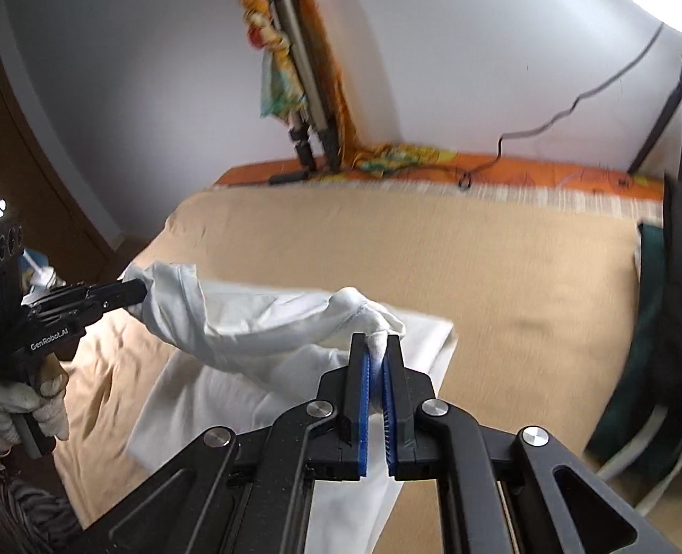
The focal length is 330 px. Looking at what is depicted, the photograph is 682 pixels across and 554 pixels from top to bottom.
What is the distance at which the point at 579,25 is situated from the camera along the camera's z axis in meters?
0.22

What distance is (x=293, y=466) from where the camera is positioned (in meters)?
0.06

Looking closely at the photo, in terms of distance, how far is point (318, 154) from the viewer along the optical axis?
509 mm

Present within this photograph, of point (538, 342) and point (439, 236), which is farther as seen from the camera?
point (439, 236)

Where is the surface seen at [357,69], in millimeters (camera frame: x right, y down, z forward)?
(19, -294, 399)

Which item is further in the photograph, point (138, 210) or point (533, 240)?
point (138, 210)

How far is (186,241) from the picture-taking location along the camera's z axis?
500 mm

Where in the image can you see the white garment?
[261,328]

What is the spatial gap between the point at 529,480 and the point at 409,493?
0.17m

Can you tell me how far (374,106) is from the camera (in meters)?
0.44

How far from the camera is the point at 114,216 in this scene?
1.35 m

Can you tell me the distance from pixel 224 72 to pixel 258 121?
0.12 metres

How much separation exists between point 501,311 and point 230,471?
10.19 inches

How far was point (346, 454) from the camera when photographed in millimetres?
71

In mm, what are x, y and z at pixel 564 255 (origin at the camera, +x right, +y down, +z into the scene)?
(220, -19, 272)

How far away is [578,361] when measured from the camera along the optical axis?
0.20m

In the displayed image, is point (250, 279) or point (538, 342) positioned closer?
point (538, 342)

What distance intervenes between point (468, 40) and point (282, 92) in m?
0.25
